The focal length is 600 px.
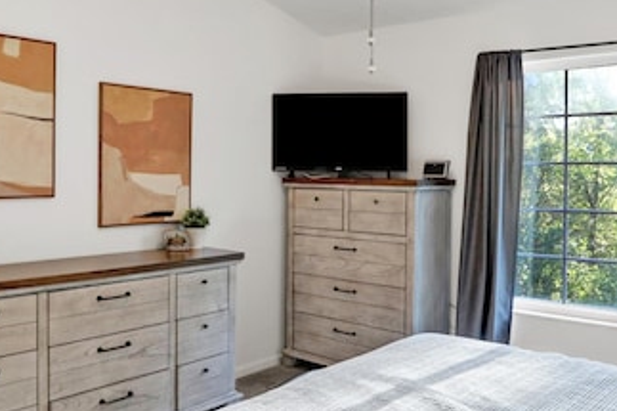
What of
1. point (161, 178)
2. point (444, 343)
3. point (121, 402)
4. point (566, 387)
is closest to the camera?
point (566, 387)

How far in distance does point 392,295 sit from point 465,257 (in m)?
0.53

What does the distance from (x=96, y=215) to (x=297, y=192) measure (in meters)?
1.40

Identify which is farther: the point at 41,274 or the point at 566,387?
the point at 41,274

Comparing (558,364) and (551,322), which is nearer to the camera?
(558,364)

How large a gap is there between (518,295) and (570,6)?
1785mm

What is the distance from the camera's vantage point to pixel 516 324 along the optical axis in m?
3.79

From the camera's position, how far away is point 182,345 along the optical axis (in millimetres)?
3158

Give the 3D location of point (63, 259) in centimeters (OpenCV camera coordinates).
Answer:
(-127, 28, 314)

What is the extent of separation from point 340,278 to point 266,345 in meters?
0.76

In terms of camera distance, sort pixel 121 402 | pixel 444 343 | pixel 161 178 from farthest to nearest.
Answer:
pixel 161 178 > pixel 121 402 > pixel 444 343

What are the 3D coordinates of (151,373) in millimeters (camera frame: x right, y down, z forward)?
(-779, 835, 3027)

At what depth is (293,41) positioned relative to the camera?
171 inches

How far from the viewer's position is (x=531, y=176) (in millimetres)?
3784

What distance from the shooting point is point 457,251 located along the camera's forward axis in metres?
3.97

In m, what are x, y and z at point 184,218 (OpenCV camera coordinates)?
(-0.75, 0.08, 3.65)

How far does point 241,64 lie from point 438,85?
1330 mm

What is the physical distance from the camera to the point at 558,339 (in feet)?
12.0

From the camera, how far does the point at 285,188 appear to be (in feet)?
14.1

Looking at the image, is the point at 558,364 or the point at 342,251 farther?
the point at 342,251

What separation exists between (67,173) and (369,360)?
1942 mm

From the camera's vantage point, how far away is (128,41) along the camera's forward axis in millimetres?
3396

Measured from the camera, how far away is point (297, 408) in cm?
170
